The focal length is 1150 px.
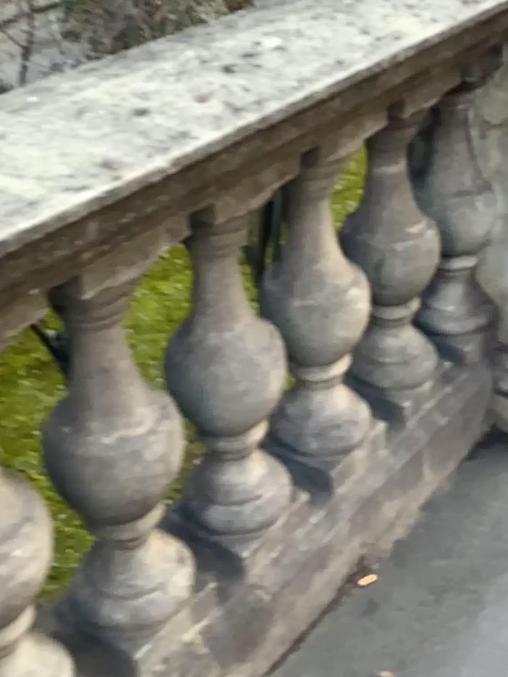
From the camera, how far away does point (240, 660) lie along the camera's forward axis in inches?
77.1

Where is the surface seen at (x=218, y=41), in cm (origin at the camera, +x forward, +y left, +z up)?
(166, 5, 44)

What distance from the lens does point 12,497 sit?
151 cm

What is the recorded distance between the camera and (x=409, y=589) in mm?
2181

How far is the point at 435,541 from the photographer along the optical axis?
7.51 ft

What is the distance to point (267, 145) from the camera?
1571 millimetres

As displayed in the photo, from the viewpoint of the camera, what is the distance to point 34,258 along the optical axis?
126 centimetres

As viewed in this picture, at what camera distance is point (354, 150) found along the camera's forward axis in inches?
79.2

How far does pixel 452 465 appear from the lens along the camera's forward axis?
244cm

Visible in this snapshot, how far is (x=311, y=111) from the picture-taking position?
1.57 metres

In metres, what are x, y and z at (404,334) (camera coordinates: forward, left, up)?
(2.22, -0.29, 0.01)

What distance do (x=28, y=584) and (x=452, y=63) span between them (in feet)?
3.44

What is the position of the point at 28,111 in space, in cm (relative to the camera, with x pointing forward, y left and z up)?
(140, 28, 28)

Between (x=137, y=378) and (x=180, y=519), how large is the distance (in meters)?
0.28
